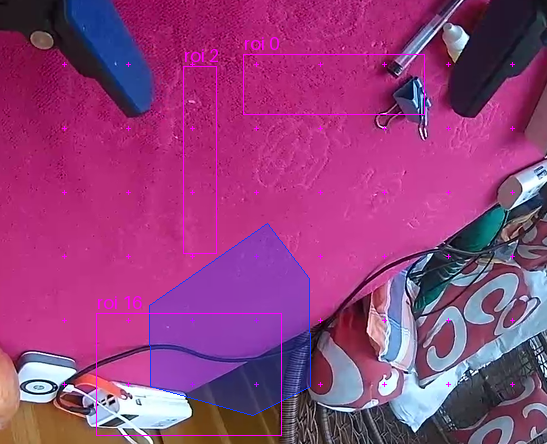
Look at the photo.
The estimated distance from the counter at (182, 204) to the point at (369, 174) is 6 inches.
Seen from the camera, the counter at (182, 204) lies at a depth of 8 inches.
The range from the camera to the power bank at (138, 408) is 14 inches.
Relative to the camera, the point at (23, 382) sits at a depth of 10 inches.
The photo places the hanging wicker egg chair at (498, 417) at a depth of 28 inches.
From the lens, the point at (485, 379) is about 34 inches away.
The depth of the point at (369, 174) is 11 inches.
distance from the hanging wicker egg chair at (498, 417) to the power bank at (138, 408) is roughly 35 inches
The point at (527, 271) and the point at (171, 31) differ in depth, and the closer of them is the point at (171, 31).
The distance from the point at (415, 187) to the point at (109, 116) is 10 inches.
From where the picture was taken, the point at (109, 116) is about 6 inches away.
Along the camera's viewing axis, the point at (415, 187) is 12 inches out.
